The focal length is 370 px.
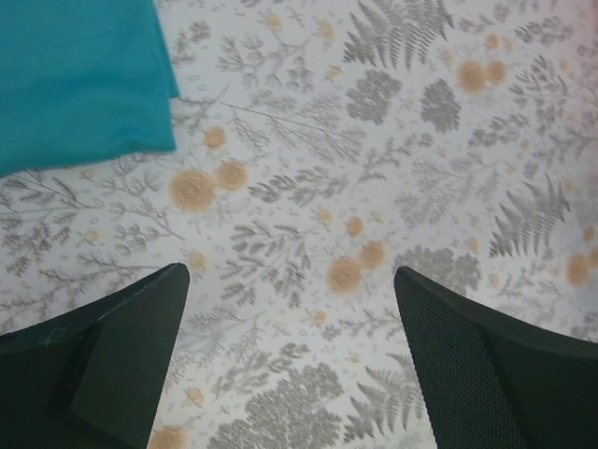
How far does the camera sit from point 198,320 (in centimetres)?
35.3

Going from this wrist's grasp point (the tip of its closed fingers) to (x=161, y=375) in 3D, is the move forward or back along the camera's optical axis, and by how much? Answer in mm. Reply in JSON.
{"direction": "back", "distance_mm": 25}

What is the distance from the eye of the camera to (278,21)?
36.5cm

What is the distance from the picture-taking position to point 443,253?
1.442 ft

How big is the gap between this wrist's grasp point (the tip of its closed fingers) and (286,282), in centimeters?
23.3

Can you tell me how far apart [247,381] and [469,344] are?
32.4cm

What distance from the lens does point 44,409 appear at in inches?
2.58

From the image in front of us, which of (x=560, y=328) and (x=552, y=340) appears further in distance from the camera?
(x=560, y=328)

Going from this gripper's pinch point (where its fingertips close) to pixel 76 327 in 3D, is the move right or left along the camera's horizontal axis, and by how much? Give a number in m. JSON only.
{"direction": "left", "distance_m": 0.047}

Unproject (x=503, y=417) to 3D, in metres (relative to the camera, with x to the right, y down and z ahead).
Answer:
(0.042, 0.038, 0.073)

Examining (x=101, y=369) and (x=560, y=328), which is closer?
(x=101, y=369)

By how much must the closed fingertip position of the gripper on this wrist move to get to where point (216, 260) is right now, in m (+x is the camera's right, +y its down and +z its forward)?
(-0.072, 0.014, 0.207)

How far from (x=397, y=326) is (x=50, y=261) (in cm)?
35.9

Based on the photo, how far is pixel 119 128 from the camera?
0.31 m

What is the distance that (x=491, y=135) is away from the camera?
45.5cm

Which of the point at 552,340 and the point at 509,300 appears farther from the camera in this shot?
the point at 509,300

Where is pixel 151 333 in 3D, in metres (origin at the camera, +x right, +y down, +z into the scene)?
(-0.044, 0.033, 0.114)

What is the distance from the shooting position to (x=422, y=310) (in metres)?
0.12

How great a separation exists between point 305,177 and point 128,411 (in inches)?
12.05

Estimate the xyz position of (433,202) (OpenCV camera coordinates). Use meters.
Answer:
(0.167, -0.030, 0.432)

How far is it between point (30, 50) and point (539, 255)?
1.991ft

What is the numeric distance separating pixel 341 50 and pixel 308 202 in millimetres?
165

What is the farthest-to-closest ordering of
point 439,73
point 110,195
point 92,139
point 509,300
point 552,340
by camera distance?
point 509,300
point 439,73
point 110,195
point 92,139
point 552,340

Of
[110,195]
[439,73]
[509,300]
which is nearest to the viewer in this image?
[110,195]

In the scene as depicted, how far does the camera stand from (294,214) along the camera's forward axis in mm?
379

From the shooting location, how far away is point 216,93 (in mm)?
349

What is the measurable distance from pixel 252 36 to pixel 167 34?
0.263ft
